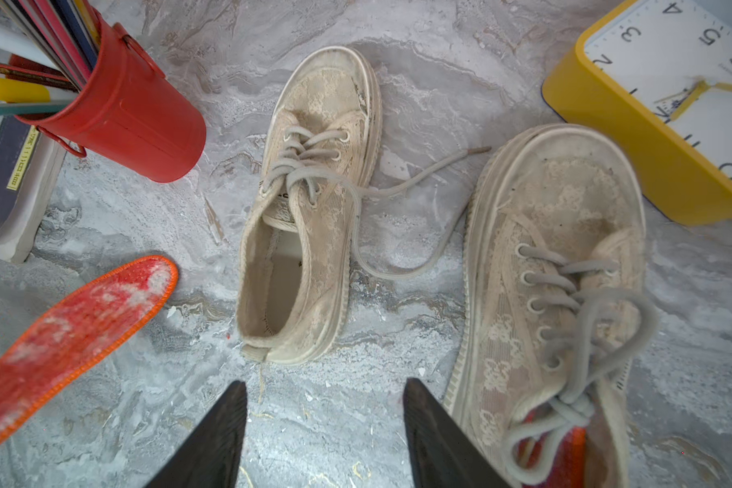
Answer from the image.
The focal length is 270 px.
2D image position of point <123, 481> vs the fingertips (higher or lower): lower
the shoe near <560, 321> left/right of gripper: right
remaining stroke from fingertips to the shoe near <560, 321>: 5 centimetres
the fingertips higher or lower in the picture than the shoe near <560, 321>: lower
